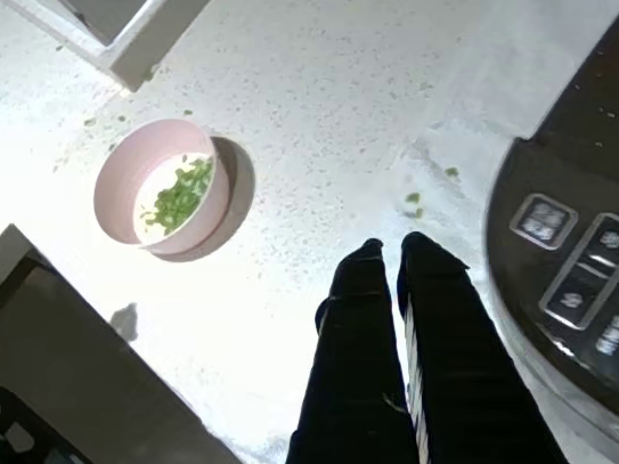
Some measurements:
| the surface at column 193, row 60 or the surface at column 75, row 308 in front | the surface at column 193, row 60 |
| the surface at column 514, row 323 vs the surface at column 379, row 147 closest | the surface at column 514, row 323 |
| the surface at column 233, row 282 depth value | 59.7 cm |
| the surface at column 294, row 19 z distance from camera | 69.3 cm |
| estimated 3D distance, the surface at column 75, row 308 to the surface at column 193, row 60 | 33.5 cm |
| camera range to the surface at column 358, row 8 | 66.6 cm |
